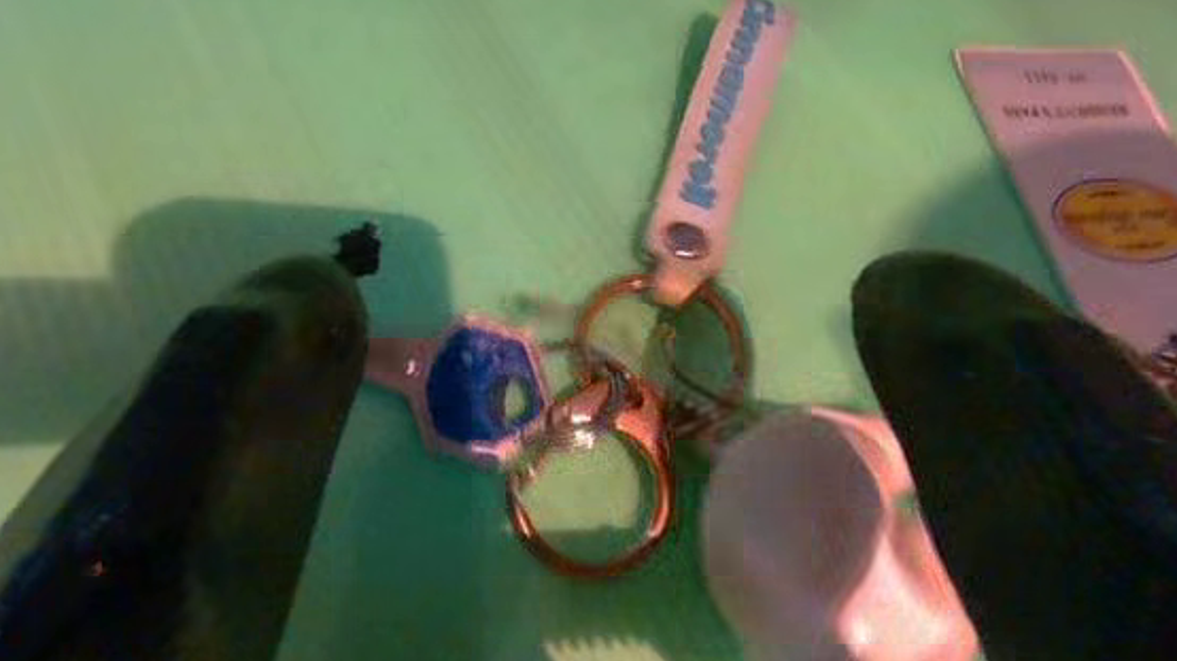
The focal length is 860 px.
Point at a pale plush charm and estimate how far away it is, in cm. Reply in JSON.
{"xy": [827, 553], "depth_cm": 11.8}
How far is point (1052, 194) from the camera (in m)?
0.206
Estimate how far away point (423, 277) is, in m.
0.155
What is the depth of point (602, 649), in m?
0.129
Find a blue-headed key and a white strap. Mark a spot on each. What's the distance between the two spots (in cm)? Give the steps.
Blue-headed key: at (481, 385), depth ≈ 14.3 cm
White strap: at (721, 128), depth ≈ 17.8 cm
Gap across the image ≈ 6.5 cm
Depth gap = 17.8 - 14.3 = 3.5 cm
Straight-line distance = sqrt(gap across the image^2 + depth gap^2) = sqrt(6.5^2 + 3.5^2) = 7.4 cm
